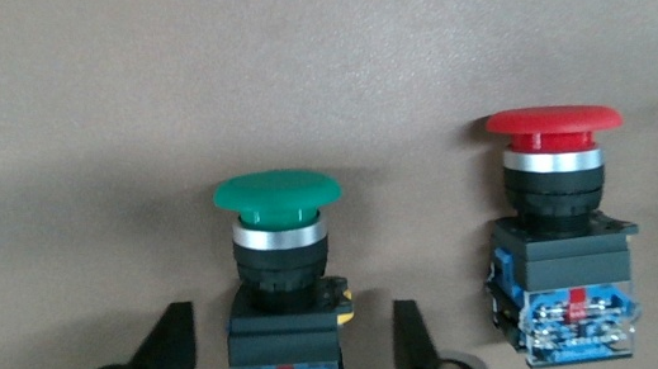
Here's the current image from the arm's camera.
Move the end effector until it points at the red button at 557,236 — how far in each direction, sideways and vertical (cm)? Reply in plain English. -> 8.0 cm to the right and 3.4 cm up to line up with the red button at 557,236.
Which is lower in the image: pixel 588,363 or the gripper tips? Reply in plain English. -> In the image, pixel 588,363 appears lower than the gripper tips.
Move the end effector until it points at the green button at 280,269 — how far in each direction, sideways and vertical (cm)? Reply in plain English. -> 0.2 cm to the left and 2.5 cm up to line up with the green button at 280,269.
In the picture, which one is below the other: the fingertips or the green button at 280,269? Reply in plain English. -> In the picture, the fingertips are below the green button at 280,269.
